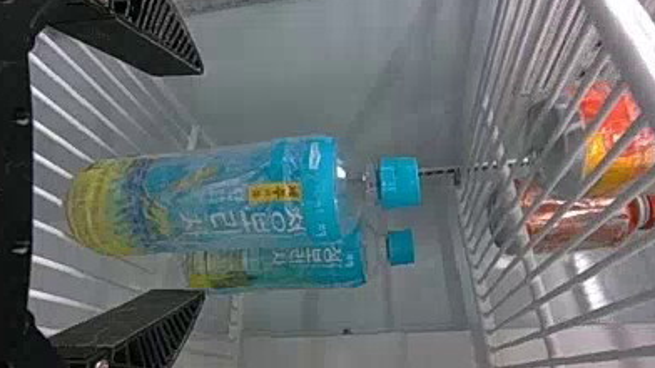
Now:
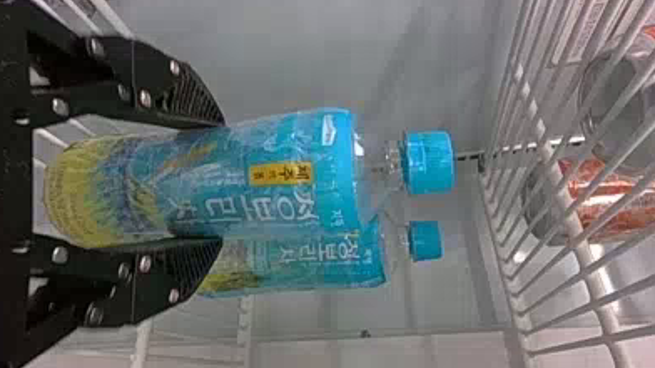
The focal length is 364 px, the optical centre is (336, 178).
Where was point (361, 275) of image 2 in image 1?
[344, 276]
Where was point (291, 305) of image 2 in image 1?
[279, 303]
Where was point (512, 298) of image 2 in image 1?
[479, 300]
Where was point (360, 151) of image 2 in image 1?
[341, 173]
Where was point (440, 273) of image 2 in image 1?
[417, 276]
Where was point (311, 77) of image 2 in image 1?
[304, 98]
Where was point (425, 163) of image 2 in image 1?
[395, 184]
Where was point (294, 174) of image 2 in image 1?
[286, 193]
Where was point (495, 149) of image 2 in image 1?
[468, 165]
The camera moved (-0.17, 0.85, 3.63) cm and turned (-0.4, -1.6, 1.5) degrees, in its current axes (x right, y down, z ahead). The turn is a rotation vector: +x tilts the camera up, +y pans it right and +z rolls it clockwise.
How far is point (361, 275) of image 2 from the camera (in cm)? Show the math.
Match in image 1: (344, 276)
Lens distortion: small
Without the rotation = (344, 276) rotated by (0.4, 1.6, -1.5) degrees = (357, 273)
Shift in x = 357 - 361 = -4 px, too small to triangulate
Estimated depth ≈ 26.5 cm
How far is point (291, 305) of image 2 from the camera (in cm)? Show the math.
Match in image 1: (279, 303)
Lens distortion: small
Without the rotation = (279, 303) rotated by (0.4, 1.6, -1.5) degrees = (293, 301)
Shift in y = 301 - 305 = -4 px, too small to triangulate
Estimated depth ≈ 42.3 cm
